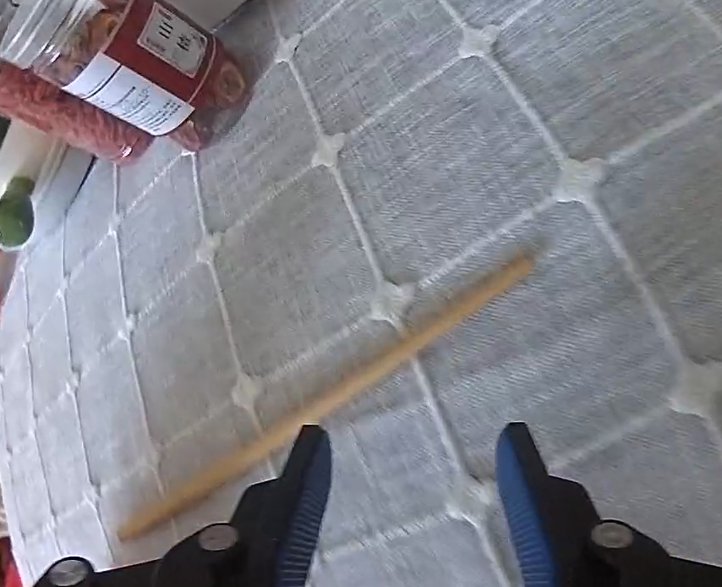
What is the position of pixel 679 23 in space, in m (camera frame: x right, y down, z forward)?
(0.100, -0.090, 0.129)

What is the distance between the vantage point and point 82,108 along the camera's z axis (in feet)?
0.810

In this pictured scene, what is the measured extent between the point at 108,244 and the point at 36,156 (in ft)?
0.264

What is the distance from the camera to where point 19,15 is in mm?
165

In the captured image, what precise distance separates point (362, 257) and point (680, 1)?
0.144 meters

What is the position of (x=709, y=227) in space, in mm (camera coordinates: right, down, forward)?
(94, -19, 118)

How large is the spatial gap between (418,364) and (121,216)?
0.216m

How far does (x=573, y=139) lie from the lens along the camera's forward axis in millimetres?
145

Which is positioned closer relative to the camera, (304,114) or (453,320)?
(453,320)

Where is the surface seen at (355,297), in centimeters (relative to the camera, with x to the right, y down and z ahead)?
(-0.2, 0.1, 18.0)

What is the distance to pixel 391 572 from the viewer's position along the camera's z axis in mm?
150

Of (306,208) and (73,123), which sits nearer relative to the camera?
(306,208)

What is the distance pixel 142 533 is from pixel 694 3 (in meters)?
0.322

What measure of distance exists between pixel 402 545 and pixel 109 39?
0.219 meters

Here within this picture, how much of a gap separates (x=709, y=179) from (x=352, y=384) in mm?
130

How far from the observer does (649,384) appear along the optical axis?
4.73 inches

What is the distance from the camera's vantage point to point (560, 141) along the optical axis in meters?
0.148

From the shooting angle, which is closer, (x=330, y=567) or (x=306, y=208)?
(x=330, y=567)

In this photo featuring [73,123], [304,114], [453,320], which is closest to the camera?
[453,320]

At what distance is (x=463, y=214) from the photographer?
0.162m

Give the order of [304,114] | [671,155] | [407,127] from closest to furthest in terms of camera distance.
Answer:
[671,155], [407,127], [304,114]

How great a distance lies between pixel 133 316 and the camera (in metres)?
0.257

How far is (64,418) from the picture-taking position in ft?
0.937
